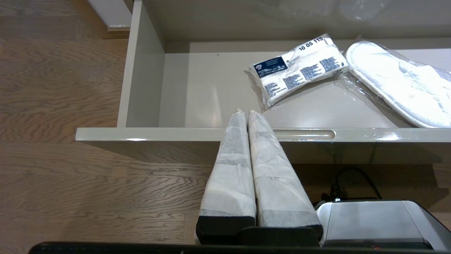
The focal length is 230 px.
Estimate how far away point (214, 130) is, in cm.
30.4
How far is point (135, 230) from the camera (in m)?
0.841
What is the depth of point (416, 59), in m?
0.550
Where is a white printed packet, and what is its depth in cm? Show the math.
Location: (314, 61)
Endpoints: (258, 87), (337, 48)
Size in pixels = sqrt((337 - 258)^2 + (87 - 48)^2) = 88 px
Real size ≈ 19.6 cm
Depth = focal length * real size / size in pixels = 230 * 19.6 / 88 = 51.2 cm
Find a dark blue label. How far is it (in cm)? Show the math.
Location: (271, 66)
Endpoints: (256, 71), (284, 62)
Size in pixels = sqrt((284 - 256)^2 + (71 - 62)^2) = 29 px
Real size ≈ 6.8 cm
Depth = focal length * real size / size in pixels = 230 * 6.8 / 29 = 53.9 cm
